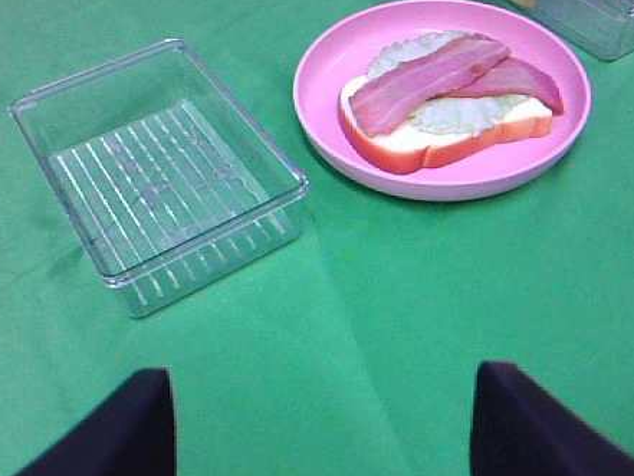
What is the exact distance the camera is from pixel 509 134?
503 mm

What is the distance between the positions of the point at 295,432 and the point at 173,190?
0.20m

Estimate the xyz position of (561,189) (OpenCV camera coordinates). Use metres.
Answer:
(0.166, -0.033, 0.482)

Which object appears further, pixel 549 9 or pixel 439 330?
pixel 549 9

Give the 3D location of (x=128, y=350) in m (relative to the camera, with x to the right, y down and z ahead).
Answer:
(-0.110, 0.066, 0.418)

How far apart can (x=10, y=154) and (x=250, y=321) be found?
244mm

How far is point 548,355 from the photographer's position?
40.2 cm

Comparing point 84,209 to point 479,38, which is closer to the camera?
point 84,209

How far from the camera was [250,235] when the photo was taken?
0.44 metres

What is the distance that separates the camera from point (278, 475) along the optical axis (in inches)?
14.40

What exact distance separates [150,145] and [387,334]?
0.24 m

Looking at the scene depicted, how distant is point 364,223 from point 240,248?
8.6 centimetres

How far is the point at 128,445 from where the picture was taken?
0.311 feet

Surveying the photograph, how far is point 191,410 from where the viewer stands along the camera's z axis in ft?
1.28

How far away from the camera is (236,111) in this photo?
482 mm

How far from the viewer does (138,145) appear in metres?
0.53

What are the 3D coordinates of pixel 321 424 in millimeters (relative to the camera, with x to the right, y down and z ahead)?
(2, 100, 382)

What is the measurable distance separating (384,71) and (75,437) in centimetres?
46.7

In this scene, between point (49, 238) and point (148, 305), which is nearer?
point (148, 305)

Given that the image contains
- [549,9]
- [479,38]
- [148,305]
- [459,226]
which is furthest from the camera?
[549,9]

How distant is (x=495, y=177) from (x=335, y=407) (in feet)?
0.59

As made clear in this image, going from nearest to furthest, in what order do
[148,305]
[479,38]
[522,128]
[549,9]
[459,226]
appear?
[148,305]
[459,226]
[522,128]
[479,38]
[549,9]

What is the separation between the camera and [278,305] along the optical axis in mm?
433
